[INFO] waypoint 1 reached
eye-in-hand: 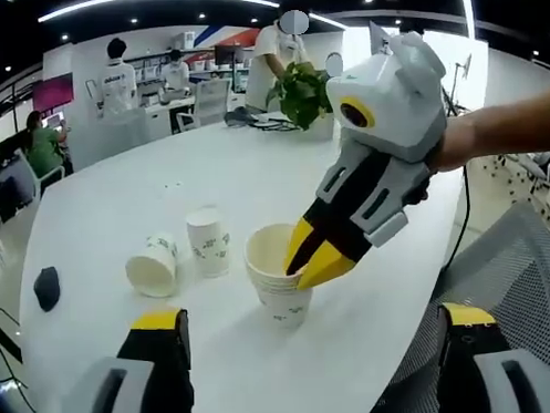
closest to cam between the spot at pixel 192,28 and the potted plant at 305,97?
Looking at the spot at pixel 192,28 and the potted plant at 305,97, the camera sits closer to the potted plant at 305,97.
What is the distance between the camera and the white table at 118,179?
The z-distance from the camera to the white table at 118,179 is 647 mm.
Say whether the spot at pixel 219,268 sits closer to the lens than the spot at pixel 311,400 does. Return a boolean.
false
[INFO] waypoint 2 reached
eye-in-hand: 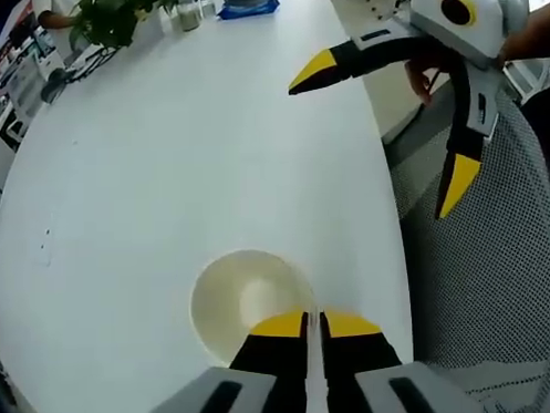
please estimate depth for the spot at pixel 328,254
The spot at pixel 328,254 sits 242 mm from the camera.
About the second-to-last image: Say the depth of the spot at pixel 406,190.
The spot at pixel 406,190 is at a depth of 141 mm.
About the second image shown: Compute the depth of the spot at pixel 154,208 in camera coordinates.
The estimated depth of the spot at pixel 154,208 from the camera is 282 mm.
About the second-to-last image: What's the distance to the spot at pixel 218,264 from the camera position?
Relative to the camera, the spot at pixel 218,264 sits at a depth of 318 mm.
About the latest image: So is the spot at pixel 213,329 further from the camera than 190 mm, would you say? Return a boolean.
false
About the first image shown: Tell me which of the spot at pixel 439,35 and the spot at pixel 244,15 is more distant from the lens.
Checking the spot at pixel 439,35 against the spot at pixel 244,15, the farther from the camera turns out to be the spot at pixel 244,15.
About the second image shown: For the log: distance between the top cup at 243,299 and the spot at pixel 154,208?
Measured point to point, the top cup at 243,299 and the spot at pixel 154,208 are 208 mm apart.
